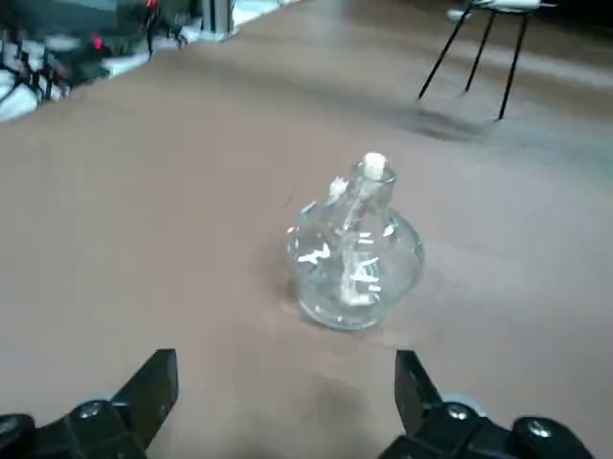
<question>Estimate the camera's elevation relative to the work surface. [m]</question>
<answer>0.184 meters.</answer>
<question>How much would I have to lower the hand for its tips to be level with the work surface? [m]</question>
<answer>0.043 meters.</answer>
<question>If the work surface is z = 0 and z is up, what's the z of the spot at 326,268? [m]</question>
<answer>0.029 meters.</answer>
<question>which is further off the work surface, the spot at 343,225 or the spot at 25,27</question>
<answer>The spot at 343,225.</answer>
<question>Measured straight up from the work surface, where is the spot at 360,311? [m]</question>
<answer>0.016 meters.</answer>
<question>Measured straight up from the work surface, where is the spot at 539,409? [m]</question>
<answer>0.000 meters.</answer>
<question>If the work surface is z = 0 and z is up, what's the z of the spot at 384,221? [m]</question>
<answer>0.061 meters.</answer>
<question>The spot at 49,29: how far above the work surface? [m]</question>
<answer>0.020 meters.</answer>
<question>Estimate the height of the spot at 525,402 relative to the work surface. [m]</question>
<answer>0.000 meters.</answer>
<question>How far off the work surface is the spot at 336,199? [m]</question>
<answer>0.064 meters.</answer>
